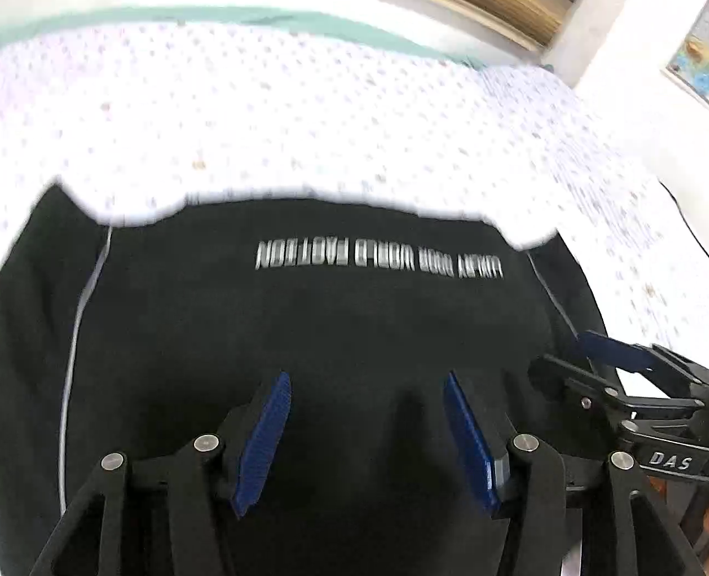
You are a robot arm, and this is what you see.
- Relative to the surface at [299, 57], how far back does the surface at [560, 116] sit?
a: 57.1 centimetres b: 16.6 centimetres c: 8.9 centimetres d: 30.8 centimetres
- c
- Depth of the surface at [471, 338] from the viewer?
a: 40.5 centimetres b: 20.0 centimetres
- b
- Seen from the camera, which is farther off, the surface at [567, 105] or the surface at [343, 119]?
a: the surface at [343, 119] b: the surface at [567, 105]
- b
